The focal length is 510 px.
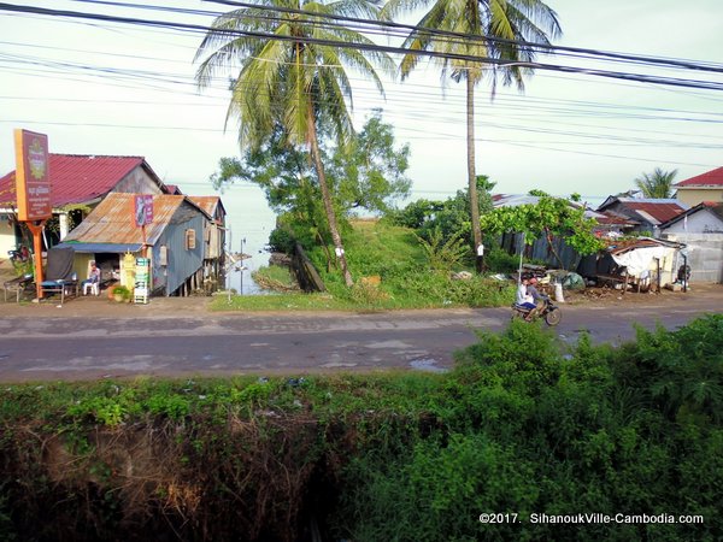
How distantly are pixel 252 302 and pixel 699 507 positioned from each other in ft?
38.2

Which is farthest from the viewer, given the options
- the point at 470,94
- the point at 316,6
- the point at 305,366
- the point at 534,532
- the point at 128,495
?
the point at 470,94

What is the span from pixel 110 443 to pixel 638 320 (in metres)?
13.0

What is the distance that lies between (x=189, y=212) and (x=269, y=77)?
8.83 meters

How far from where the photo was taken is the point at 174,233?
61.0 feet

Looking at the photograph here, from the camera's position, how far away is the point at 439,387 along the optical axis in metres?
7.73

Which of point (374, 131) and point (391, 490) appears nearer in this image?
point (391, 490)

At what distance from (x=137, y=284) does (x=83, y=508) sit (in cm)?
912

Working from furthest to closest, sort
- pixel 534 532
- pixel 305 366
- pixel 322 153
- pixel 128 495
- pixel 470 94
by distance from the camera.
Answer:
pixel 322 153 → pixel 470 94 → pixel 305 366 → pixel 128 495 → pixel 534 532

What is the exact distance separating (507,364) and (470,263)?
51.7 ft

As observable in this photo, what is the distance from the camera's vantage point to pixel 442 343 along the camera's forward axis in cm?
1095

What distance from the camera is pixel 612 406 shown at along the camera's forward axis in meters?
6.73

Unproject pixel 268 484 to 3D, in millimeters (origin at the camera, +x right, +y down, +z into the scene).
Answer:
(-1208, 2767, 6645)

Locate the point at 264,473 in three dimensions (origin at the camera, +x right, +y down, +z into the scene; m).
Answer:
(-1.26, 2.63, 6.65)

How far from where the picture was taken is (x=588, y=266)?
20.3 metres

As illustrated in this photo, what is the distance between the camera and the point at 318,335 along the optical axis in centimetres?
1152

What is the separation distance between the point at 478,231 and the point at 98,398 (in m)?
14.5

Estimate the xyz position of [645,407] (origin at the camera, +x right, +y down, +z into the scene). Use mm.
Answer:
(3742, 1803, 6773)

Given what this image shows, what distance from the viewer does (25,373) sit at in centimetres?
833

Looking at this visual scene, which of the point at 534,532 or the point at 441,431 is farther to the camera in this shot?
the point at 441,431

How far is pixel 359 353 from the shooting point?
10039mm

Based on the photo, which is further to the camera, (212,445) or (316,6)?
(316,6)

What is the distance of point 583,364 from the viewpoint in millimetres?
7559
